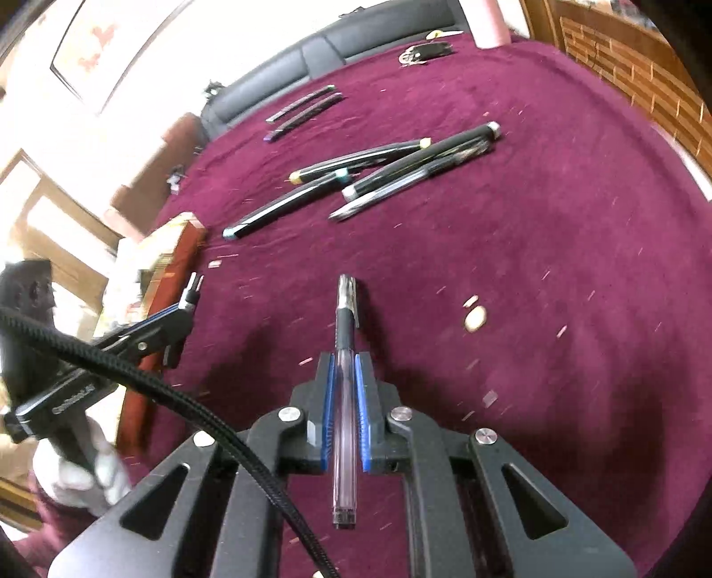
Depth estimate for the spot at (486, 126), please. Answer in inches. 6.9 inches
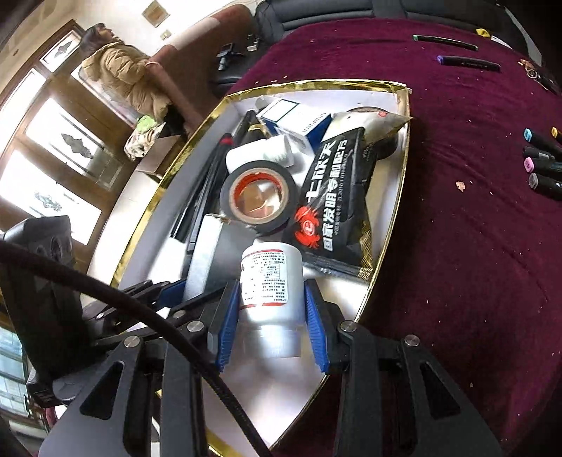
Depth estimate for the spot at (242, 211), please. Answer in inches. 6.6 inches
